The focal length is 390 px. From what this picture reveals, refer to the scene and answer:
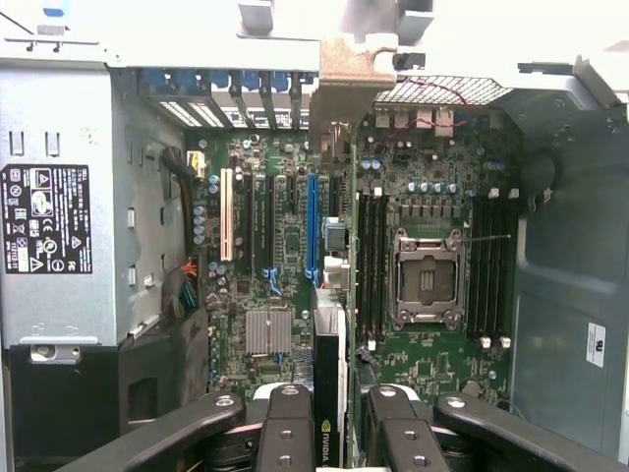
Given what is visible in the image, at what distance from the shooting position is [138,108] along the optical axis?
26.1cm

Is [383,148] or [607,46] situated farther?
[383,148]

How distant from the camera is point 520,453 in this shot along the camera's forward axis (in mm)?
84

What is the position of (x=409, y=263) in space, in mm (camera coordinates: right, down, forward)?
(94, 22, 382)

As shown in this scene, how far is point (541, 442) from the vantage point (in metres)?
0.083

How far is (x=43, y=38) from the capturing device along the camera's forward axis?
216 millimetres

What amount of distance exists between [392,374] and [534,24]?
1.269ft

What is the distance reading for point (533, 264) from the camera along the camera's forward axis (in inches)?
14.44

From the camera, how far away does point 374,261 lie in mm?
380

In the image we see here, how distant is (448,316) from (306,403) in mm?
317

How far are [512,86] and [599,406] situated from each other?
235 mm

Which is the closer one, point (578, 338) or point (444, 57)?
point (444, 57)

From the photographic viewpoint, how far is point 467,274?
0.387 m

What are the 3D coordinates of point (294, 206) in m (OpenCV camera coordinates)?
(-0.019, -0.033, 0.376)

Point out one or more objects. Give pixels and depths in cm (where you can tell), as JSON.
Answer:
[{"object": "CPU socket", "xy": [428, 276], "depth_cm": 38.5}, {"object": "green motherboard", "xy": [432, 369], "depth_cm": 39.4}, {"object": "gpu", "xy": [331, 369]}]

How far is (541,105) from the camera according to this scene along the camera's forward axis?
0.288 meters

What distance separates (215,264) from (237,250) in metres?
0.025

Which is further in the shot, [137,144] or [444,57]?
[137,144]
